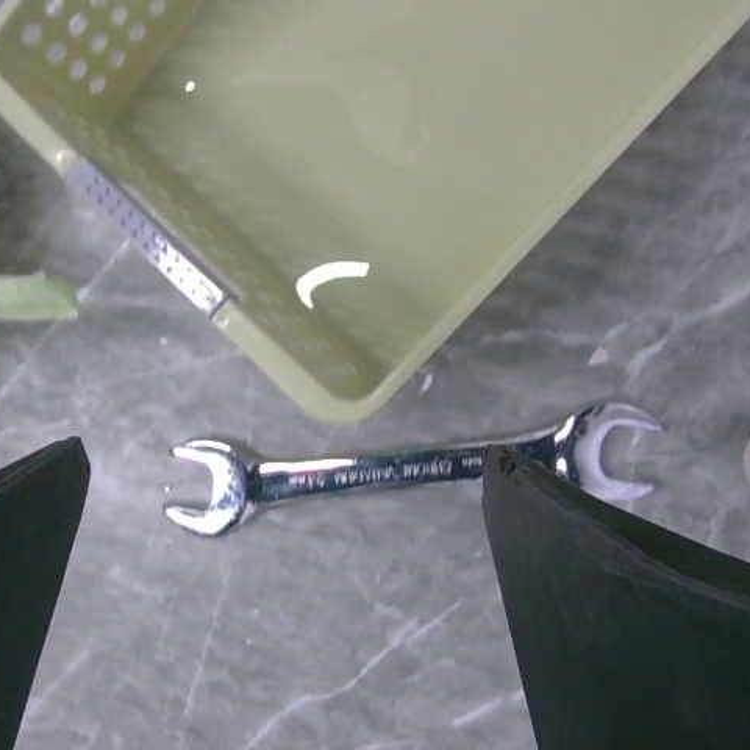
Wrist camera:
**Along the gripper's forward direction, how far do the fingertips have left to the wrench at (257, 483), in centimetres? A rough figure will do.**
approximately 9 centimetres

